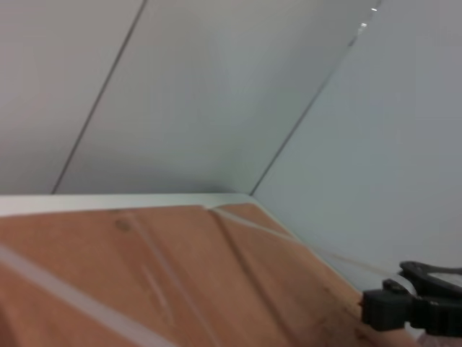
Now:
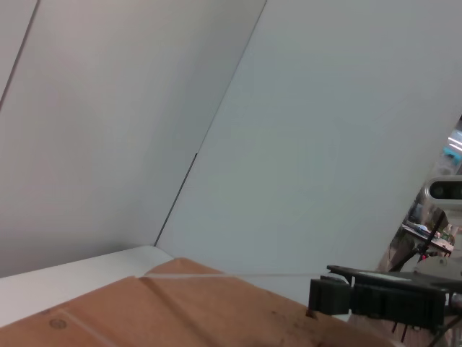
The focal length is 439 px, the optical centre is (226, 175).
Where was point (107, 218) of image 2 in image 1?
[209, 158]
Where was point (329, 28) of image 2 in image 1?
out of view
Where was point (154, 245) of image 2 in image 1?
[250, 195]
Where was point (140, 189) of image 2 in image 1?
[245, 134]
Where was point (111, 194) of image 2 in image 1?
[217, 135]
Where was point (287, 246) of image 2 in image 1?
[392, 218]
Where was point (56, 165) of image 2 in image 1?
[173, 95]
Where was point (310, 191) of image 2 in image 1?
[430, 162]
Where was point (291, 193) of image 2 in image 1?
[406, 162]
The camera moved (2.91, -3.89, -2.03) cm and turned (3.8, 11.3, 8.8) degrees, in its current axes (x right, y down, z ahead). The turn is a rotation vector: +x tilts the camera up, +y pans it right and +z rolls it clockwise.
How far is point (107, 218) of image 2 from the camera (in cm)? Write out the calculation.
In image 1: (209, 158)
Lens distortion: small
Corrected for the turn = (209, 158) rotated by (-3.8, -11.3, -8.8) degrees = (121, 197)
Disparity in y = 197 - 218 = -21 px
Pixels from centre = 197 - 175 = 22 px
Depth = (focal length * move down - pixels from centre * move ahead) / disparity = (439 * (-3.89) - 22 * (-2.03)) / (-21) = (-1707.71 - (-44.66)) / (-21) = -1663.05 / (-21) = 79.2 cm
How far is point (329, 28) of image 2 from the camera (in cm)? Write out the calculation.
In image 1: out of view, so can't triangulate
Depth by eye: about 78.1 cm
